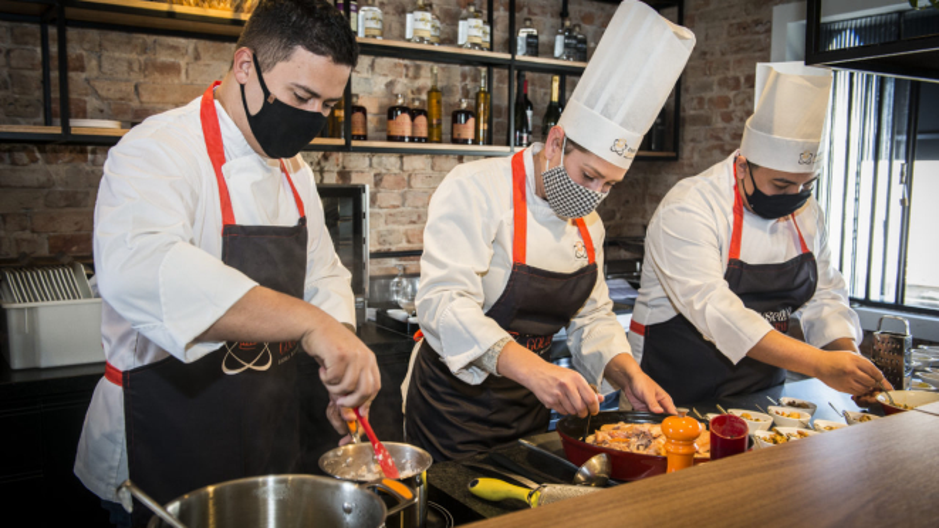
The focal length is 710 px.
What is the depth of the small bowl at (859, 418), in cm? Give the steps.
Edges: (843, 415), (880, 417)
Physical size ≈ 8.7 cm
Size in pixels = √((880 - 843)² + (417 - 415)²) = 37 px
Distance from the camera = focal length × physical size / size in pixels = 710 × 8.7 / 37 = 166.9 cm
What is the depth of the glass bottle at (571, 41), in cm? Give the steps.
Edges: (569, 21), (571, 61)
Physical size ≈ 21.7 cm
Size in pixels = √((571 - 569)² + (61 - 21)²) = 40 px
Distance from the camera = focal length × physical size / size in pixels = 710 × 21.7 / 40 = 385.2 cm
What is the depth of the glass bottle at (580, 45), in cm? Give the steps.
Edges: (579, 24), (581, 61)
Physical size ≈ 20.9 cm
Size in pixels = √((581 - 579)² + (61 - 24)²) = 37 px
Distance from the camera = focal length × physical size / size in pixels = 710 × 20.9 / 37 = 401.1 cm
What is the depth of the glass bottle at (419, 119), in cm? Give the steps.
Edges: (419, 97), (418, 142)
Physical size ≈ 22.1 cm
Size in pixels = √((419 - 418)² + (142 - 97)²) = 45 px
Distance from the camera = focal length × physical size / size in pixels = 710 × 22.1 / 45 = 348.7 cm
